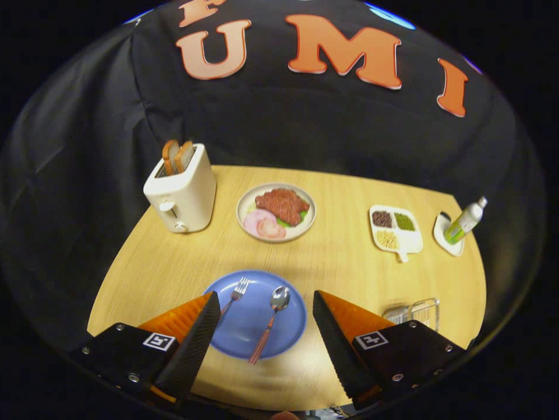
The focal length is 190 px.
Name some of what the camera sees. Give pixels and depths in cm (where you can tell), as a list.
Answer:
- green bottle (463, 221)
- blue plate (245, 326): 27.9 cm
- fork (237, 293): 32.4 cm
- white toaster (183, 195): 34.9 cm
- spoon (273, 315): 29.8 cm
- wire cutlery holder (417, 311)

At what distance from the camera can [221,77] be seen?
0.477 m

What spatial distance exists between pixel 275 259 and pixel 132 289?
1.172ft

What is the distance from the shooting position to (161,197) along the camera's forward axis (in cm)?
33.3

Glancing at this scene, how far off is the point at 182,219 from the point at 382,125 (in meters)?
0.662

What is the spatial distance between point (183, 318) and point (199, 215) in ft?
1.160

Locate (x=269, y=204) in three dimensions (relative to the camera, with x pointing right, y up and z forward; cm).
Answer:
(-2.6, 1.7, 49.5)

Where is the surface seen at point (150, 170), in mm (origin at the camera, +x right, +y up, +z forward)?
(-638, 235, 778)

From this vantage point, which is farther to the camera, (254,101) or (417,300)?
(254,101)

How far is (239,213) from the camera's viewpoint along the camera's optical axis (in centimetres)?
47.5

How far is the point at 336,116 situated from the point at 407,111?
24.6 cm

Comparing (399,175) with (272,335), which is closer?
(272,335)

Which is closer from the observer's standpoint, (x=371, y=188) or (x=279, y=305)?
(x=279, y=305)

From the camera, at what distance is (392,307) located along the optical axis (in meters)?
0.295

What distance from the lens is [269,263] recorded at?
1.277ft

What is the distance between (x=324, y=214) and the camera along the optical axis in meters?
0.505

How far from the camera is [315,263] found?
0.391 m

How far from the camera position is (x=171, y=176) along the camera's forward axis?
35.4cm
